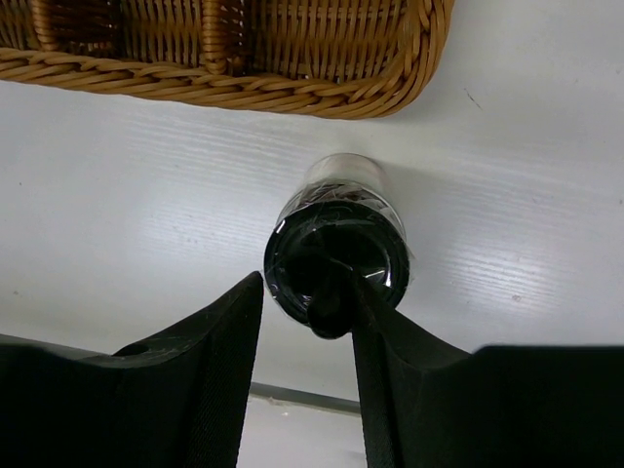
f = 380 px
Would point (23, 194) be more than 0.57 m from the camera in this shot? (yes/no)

no

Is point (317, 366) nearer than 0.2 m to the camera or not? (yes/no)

no

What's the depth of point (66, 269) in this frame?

0.30 m

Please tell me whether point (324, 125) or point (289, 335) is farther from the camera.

point (289, 335)

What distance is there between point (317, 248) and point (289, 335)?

0.17 m

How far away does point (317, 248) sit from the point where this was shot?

0.15 m

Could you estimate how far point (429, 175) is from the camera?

0.25 m

